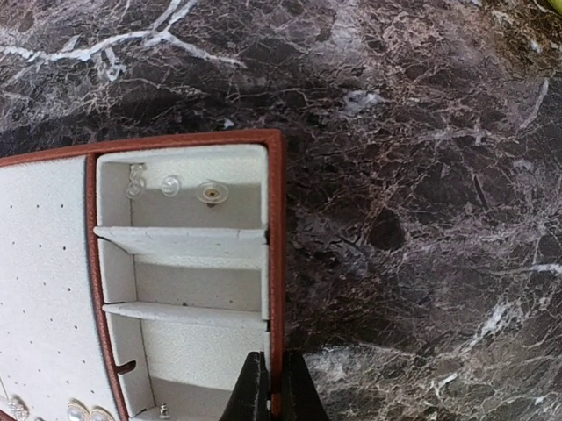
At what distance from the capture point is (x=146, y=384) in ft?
0.315

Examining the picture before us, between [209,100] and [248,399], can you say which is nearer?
[248,399]

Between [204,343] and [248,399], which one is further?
[204,343]

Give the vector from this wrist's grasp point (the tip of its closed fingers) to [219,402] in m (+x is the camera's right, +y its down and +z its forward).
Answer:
(-0.021, 0.020, 0.003)

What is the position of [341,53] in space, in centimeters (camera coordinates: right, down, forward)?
(2.9, -6.7, 11.4)

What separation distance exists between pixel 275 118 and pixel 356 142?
0.034 meters

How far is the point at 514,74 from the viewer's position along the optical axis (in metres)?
0.107

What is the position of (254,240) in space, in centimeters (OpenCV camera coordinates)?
(-0.5, 0.8, 7.7)

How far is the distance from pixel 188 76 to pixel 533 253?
18.7 centimetres

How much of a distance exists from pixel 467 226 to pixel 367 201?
0.050m

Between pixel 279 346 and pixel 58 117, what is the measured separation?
0.498 feet

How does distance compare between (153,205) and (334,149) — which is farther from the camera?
(334,149)

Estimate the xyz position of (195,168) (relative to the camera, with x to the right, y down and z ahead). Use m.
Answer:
(-0.024, -0.013, 0.090)

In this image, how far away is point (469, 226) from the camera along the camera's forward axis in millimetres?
114

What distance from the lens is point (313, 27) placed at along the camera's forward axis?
0.374 ft

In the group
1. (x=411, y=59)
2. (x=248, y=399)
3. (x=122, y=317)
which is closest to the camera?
(x=248, y=399)

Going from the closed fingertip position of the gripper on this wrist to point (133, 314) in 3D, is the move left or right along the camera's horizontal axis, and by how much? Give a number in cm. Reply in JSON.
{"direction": "left", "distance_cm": 4.5}

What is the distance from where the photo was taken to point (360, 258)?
0.119m

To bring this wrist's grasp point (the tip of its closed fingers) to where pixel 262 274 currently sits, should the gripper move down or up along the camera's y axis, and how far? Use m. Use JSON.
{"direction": "up", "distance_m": 0.036}

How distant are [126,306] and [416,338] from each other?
0.121 m

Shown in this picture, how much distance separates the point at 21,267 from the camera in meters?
0.085

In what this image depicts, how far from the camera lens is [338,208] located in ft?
0.389

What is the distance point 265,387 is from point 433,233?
91mm

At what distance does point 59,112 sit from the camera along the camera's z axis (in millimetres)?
125

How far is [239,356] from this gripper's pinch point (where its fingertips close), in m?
0.012

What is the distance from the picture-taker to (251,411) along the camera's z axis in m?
0.061

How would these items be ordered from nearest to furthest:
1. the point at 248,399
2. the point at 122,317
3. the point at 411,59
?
the point at 248,399 < the point at 122,317 < the point at 411,59
